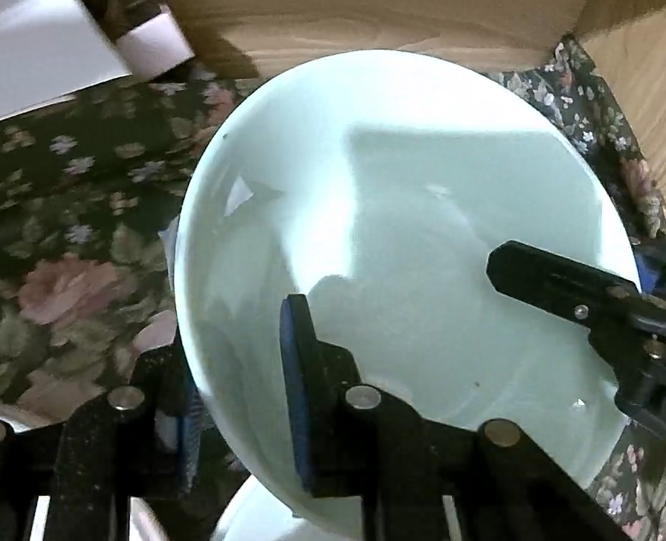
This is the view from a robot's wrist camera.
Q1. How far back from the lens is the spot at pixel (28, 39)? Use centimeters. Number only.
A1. 15.3

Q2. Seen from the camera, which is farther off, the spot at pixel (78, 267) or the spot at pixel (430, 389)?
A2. spot at pixel (78, 267)

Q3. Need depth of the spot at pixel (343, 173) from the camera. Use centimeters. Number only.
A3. 15.5

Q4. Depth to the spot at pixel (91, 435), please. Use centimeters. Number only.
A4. 6.5

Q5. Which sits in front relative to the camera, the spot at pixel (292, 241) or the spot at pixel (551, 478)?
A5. spot at pixel (551, 478)

